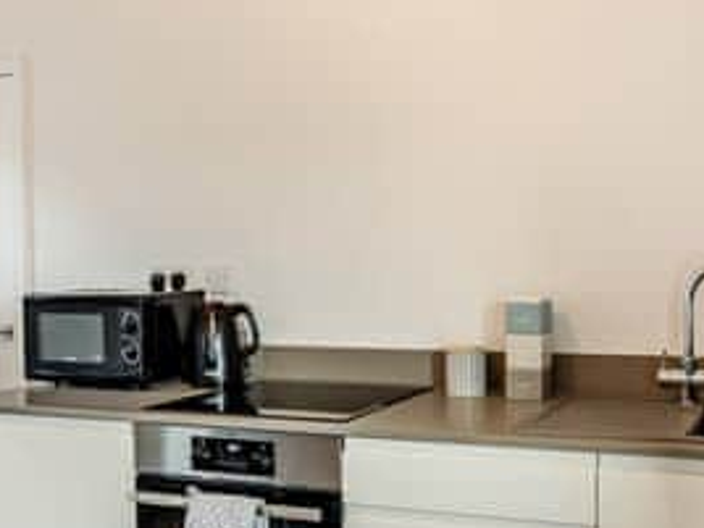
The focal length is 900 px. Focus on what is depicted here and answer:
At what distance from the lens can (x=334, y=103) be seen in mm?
2726

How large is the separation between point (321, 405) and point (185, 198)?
0.90 metres

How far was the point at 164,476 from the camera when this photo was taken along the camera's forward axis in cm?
231

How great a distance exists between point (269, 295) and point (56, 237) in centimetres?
87

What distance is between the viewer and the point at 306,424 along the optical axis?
2.12m

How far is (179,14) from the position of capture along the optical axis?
9.85ft

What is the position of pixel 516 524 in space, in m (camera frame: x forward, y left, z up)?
(1.87, -0.35, -0.55)

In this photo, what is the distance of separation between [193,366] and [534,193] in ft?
3.81

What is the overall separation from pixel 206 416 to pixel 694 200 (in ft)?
4.40

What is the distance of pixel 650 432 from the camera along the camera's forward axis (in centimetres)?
184

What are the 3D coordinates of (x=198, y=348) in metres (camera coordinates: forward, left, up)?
(2.76, 0.44, -0.25)

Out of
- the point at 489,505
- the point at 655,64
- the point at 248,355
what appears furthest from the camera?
the point at 248,355

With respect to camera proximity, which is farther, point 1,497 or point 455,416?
point 1,497

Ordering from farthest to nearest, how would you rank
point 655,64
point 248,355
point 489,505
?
point 248,355 > point 655,64 > point 489,505

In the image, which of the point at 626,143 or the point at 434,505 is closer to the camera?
the point at 434,505

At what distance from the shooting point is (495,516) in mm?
1890

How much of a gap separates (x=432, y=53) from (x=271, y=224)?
28.6 inches

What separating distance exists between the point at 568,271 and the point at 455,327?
0.37 meters

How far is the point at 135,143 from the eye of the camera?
122 inches

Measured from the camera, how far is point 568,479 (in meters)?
1.82

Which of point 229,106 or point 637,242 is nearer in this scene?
point 637,242

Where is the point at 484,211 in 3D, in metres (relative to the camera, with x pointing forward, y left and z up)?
(2.50, -0.38, 0.15)

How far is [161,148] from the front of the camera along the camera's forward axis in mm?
3045
